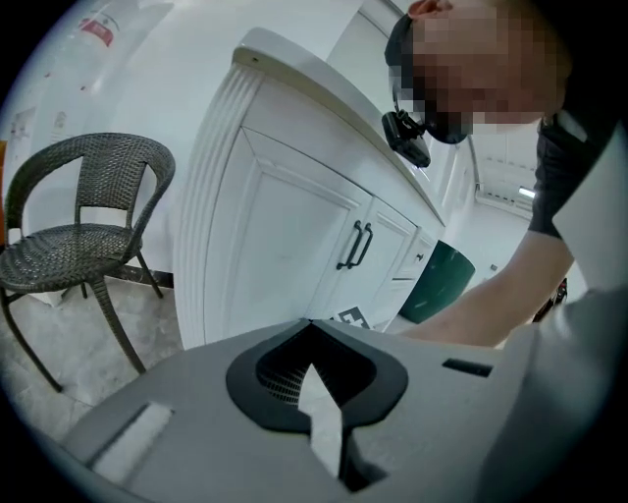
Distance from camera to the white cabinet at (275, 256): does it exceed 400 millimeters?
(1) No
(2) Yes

1

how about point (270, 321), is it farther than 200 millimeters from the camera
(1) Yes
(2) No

1

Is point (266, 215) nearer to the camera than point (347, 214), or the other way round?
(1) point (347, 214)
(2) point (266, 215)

2

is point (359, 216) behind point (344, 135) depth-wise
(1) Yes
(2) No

1

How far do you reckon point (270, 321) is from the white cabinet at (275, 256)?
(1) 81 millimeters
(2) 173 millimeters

2

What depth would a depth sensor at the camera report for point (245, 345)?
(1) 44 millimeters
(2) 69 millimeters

2

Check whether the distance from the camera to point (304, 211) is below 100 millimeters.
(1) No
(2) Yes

1

